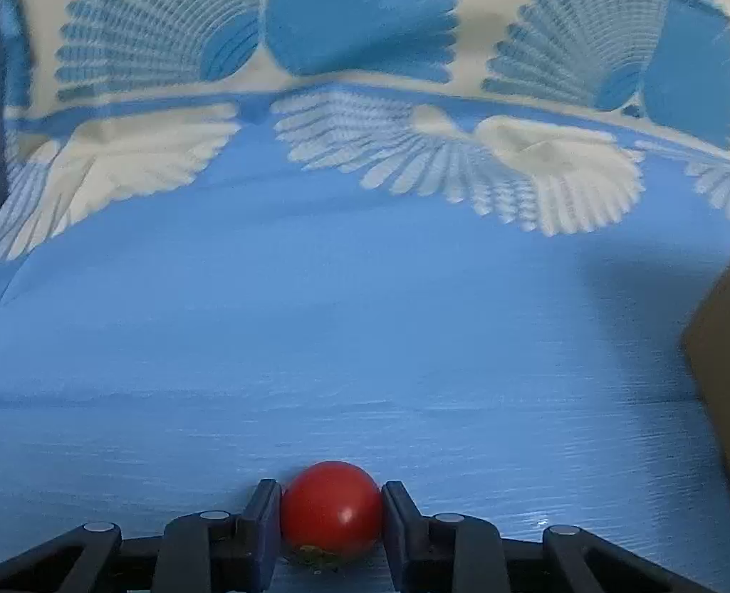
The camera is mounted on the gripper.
estimated depth of the spot at pixel 336,8 (centimetres) ... 32
camera depth of the spot at pixel 597,70 (centimetres) ... 37
sensor-to-spot at pixel 558,492 distance (centimetres) ... 18
the spot at pixel 311,208 depth (centimetres) ... 28
lens-to-spot at pixel 483,460 distance (centimetres) ... 19
depth reading for the spot at pixel 454,406 (centimetres) ... 20
viewer distance to the spot at pixel 545,413 (centimetres) ... 20
